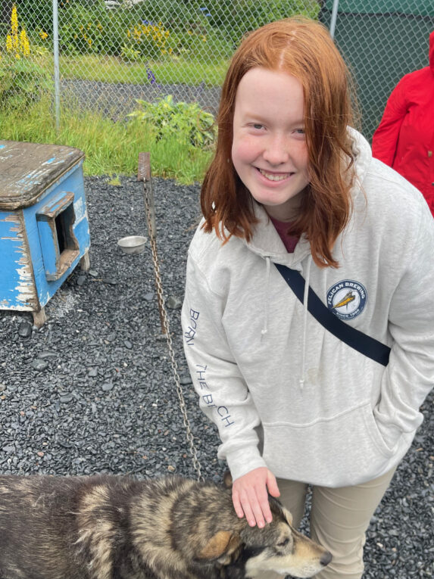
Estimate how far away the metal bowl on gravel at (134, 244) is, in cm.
560.5
